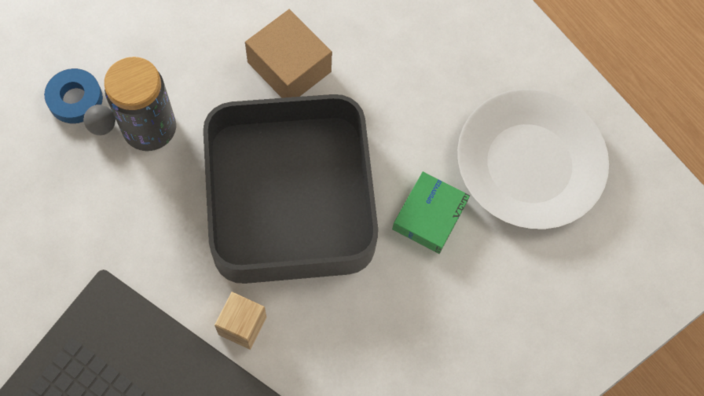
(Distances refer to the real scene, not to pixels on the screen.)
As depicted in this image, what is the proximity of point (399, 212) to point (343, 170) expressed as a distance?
99 millimetres

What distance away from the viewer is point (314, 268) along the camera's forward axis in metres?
1.141

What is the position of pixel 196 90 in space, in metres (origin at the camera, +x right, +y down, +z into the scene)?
(-0.209, -0.144, 1.264)

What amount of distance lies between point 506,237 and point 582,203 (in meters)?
0.107

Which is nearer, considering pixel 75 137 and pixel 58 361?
pixel 58 361

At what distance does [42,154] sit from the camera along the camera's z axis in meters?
1.223

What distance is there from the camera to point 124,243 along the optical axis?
1.185m

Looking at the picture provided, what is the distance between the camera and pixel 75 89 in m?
1.258

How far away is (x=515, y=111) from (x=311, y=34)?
11.39 inches

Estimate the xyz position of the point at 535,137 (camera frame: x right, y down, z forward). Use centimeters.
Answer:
(24.4, -8.0, 125.5)

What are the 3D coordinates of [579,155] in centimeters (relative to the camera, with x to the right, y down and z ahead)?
(30.0, -5.7, 124.4)

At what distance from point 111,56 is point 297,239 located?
1.195 ft

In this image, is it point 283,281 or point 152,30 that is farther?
point 152,30

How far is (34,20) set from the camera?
1.292m

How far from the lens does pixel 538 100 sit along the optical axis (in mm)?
1259

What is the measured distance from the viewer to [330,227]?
1.200 m

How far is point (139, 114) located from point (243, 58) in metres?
0.212

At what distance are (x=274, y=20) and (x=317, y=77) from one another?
0.093 m

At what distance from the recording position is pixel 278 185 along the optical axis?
1.218 metres

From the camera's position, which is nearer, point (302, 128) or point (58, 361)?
point (58, 361)

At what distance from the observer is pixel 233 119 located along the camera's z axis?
123.0 cm
